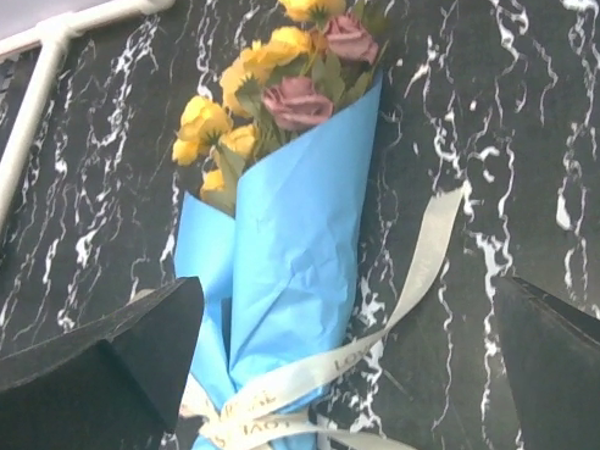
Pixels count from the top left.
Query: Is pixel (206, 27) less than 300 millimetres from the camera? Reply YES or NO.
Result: NO
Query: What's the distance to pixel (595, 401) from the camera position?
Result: approx. 8.4 centimetres
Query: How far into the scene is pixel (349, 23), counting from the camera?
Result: approx. 43.3 centimetres
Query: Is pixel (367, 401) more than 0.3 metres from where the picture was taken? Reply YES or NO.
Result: YES
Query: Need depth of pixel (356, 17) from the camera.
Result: approx. 44.1 centimetres
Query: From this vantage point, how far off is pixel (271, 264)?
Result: approx. 36.8 centimetres
